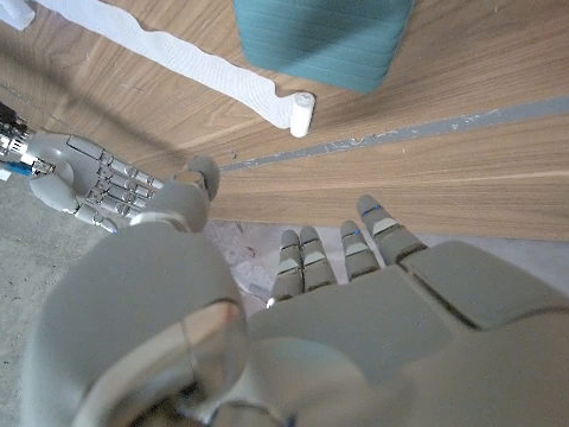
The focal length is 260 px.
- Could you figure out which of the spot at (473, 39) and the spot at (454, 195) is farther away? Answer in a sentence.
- I think the spot at (454, 195).
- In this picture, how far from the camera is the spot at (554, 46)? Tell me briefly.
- 18.5 cm.
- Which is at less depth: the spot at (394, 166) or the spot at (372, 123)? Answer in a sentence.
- The spot at (372, 123) is closer to the camera.
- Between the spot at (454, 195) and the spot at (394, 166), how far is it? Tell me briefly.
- ~9.5 cm
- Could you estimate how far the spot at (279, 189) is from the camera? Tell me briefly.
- Around 54.1 cm.
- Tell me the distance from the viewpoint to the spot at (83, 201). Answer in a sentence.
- It's 40.8 cm away.
